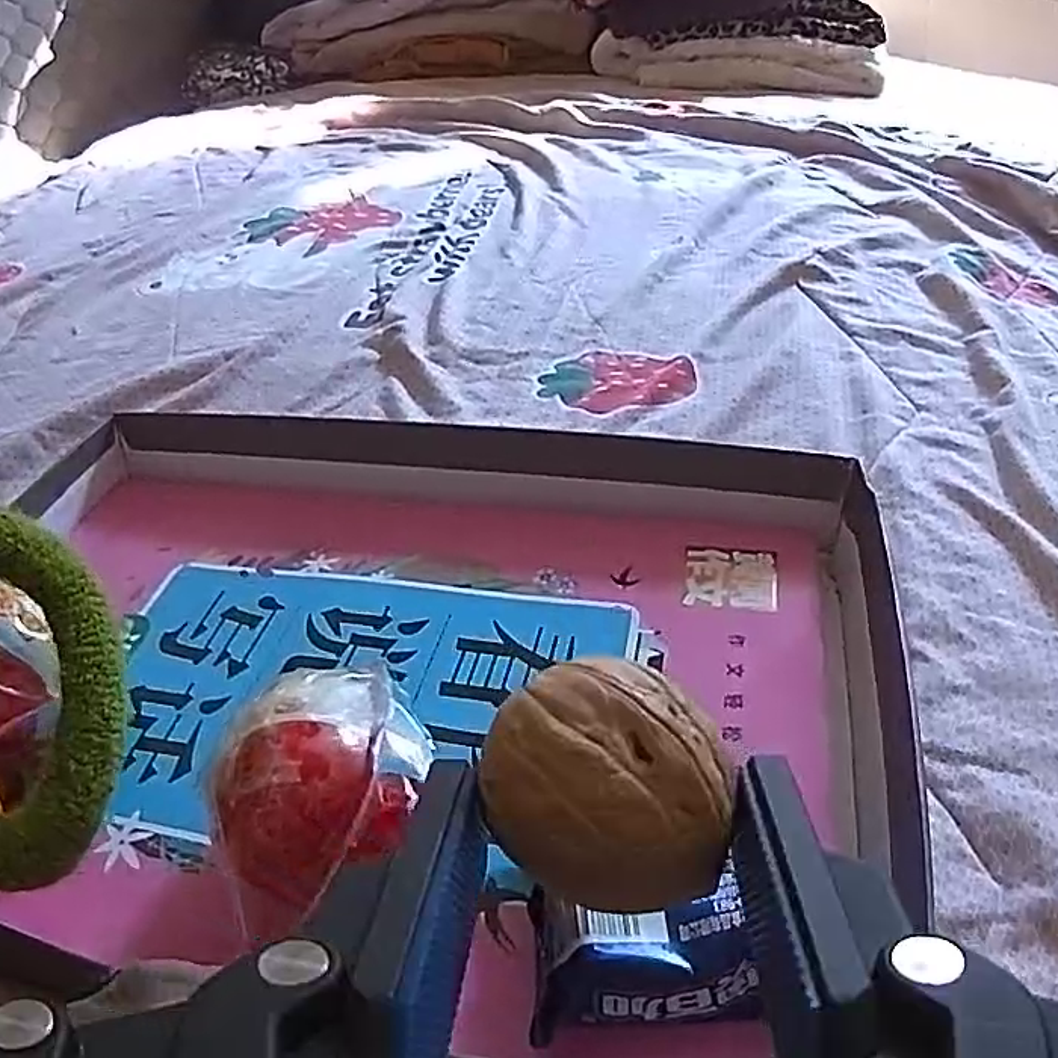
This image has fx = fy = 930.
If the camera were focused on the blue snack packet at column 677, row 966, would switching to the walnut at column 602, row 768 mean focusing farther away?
no

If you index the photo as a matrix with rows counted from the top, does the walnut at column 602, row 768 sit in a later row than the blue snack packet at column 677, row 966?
no

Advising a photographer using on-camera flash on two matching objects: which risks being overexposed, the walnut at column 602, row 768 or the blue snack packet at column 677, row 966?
the walnut

